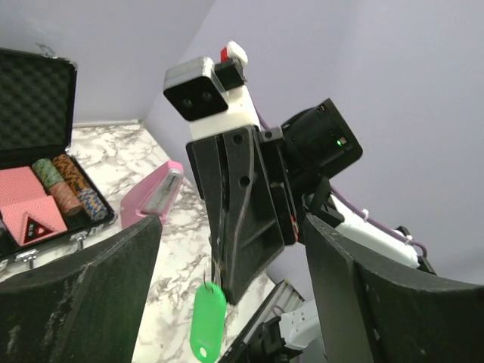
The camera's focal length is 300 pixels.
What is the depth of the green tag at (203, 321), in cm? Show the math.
Physical size ≈ 1.8 cm
Edges: (192, 320), (224, 324)
Apparent size = √((224 − 192)² + (324 − 320)²) = 32 px
Depth = focal length × physical size ÷ apparent size = 300 × 1.8 ÷ 32 = 16.9 cm
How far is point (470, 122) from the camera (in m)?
0.64
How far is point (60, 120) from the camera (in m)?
0.67
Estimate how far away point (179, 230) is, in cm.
82.0
